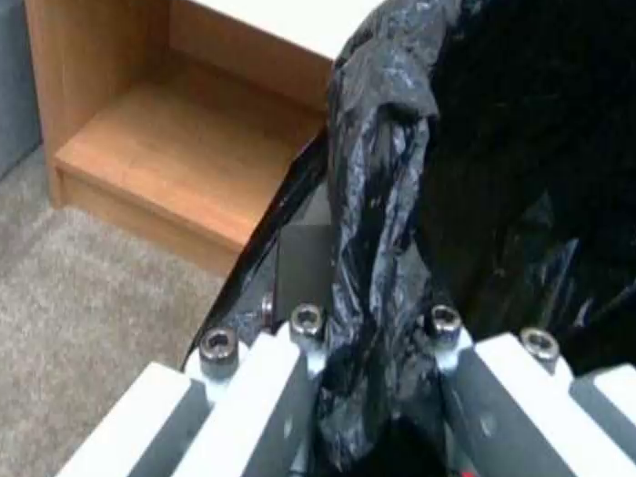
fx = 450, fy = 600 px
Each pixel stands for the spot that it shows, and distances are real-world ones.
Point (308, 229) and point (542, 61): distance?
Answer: Roughly 11.0 cm.
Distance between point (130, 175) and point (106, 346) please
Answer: Roughly 16.7 cm.
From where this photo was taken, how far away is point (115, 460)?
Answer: Roughly 6.8 cm.
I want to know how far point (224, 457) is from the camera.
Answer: Roughly 6.8 cm.
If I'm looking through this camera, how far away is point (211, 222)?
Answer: Roughly 55.0 cm.
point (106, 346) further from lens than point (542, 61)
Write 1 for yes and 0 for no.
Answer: 1
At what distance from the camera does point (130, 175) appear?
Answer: Roughly 56.3 cm.
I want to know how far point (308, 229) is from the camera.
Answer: Roughly 12.0 cm.
